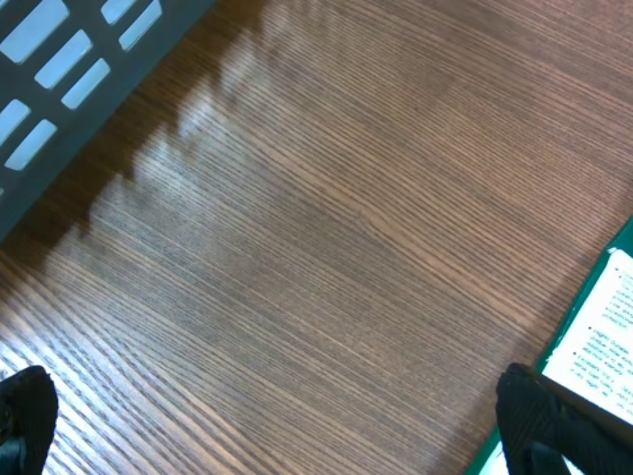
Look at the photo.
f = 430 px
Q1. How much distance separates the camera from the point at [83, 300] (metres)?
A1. 0.220 m

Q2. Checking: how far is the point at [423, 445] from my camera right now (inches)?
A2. 8.6 in

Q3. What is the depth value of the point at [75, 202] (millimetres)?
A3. 227 mm

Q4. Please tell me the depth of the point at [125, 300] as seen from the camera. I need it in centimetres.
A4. 22.1 cm

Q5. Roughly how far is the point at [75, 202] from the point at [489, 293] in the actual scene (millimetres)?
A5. 229 mm

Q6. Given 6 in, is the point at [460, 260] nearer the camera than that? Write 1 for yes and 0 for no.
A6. 0

